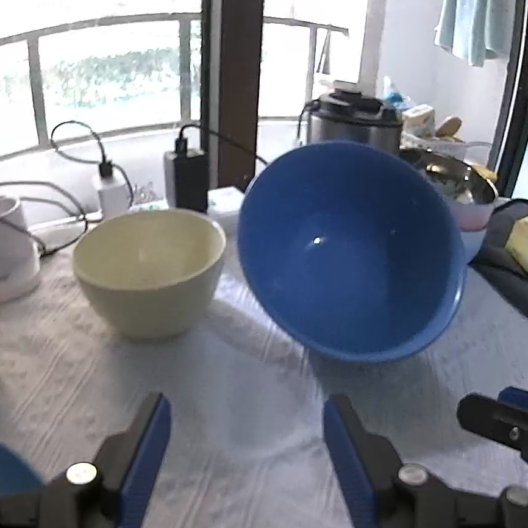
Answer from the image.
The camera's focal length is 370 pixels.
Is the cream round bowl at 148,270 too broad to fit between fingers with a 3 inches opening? yes
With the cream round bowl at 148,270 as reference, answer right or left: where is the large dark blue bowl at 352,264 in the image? right
